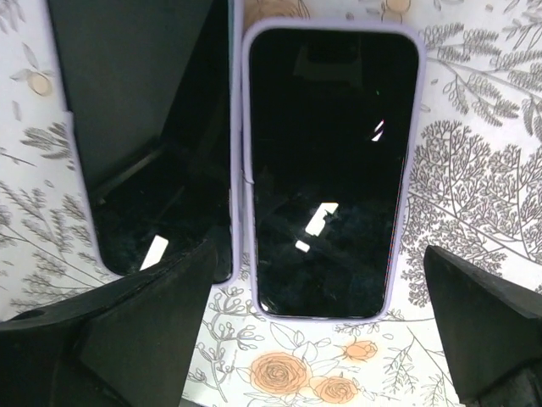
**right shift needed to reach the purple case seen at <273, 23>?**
Nope

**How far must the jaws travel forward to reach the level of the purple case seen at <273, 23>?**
It's 64 millimetres.

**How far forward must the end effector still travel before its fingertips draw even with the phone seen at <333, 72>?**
Roughly 56 millimetres.

